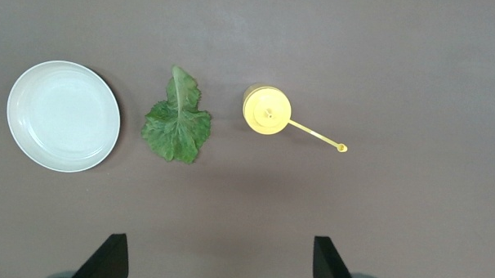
[request] Looking at the image, is the leaf situated on the gripper's left or right?
[reply] Left
[request] remaining end effector advance to the leaf? A rough figure will do.
[reply] ~0.40 meters
